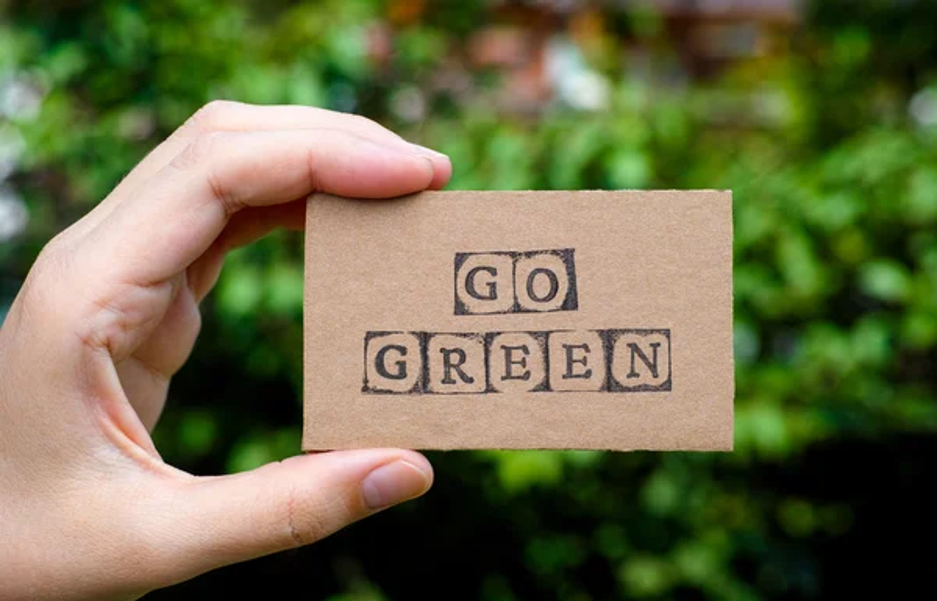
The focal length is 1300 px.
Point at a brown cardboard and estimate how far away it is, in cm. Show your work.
Pixel: (519, 322)
Edge pixels: (306, 322), (731, 319)
Size in the image = √((731 − 306)² + (322 − 319)²) = 425 px
Physical size ≈ 8.5 cm
Distance from the camera = focal length × physical size ÷ size in the image = 1300 × 8.5 ÷ 425 = 26.0 cm
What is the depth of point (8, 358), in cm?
26.3
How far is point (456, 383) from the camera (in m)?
0.260
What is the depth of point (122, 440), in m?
0.264
